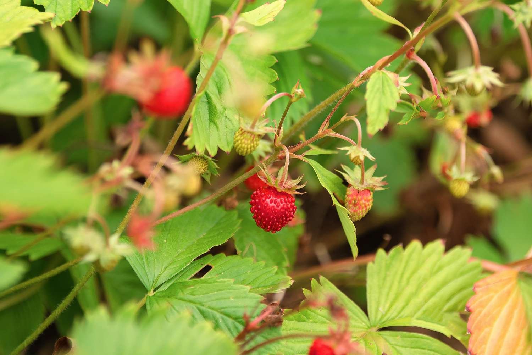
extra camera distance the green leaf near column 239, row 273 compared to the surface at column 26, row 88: 46 mm.
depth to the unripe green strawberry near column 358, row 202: 199 mm.
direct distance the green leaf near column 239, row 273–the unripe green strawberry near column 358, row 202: 39 mm.
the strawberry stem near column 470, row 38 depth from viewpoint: 192 mm.
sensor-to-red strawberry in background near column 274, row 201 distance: 197 mm.
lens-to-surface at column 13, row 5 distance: 196 mm.
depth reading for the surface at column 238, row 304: 194 mm.
